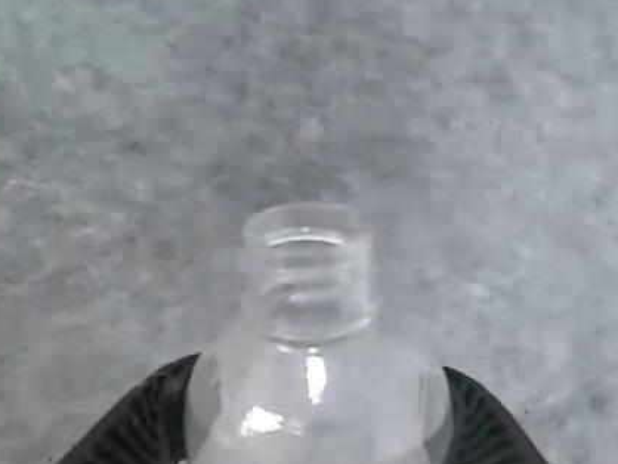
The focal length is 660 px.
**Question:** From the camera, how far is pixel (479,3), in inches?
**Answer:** Depth: 9.3 inches.

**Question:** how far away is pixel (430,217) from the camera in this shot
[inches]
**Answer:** 9.1 inches, roughly.

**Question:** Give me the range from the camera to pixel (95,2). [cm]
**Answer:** Close to 19.4 centimetres.

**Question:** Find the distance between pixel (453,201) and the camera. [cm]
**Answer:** That's 23.5 centimetres.

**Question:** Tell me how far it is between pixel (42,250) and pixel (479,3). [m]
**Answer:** Somewhere around 0.166 metres.

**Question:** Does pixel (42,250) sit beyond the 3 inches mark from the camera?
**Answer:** Yes

